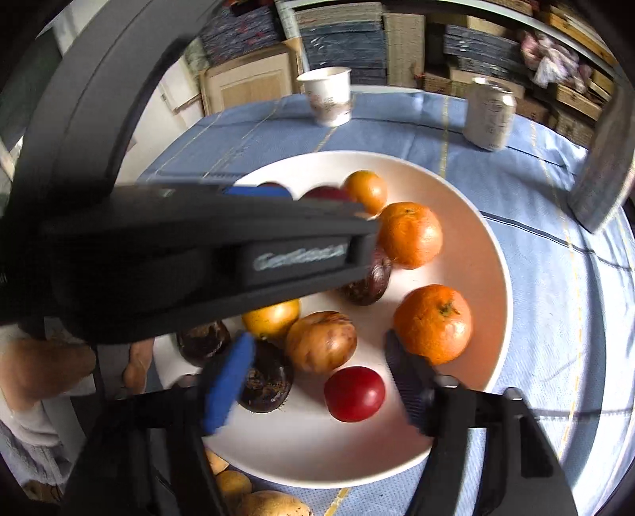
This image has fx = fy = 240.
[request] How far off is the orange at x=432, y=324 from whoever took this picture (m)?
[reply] 0.109
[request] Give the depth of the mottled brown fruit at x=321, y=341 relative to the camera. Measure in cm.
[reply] 11.5
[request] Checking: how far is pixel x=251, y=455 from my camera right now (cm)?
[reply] 10.2
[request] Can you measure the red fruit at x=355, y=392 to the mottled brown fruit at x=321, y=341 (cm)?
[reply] 3.1
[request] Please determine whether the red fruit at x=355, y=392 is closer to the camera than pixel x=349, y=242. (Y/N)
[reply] N
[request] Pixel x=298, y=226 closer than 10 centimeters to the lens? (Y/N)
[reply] Y
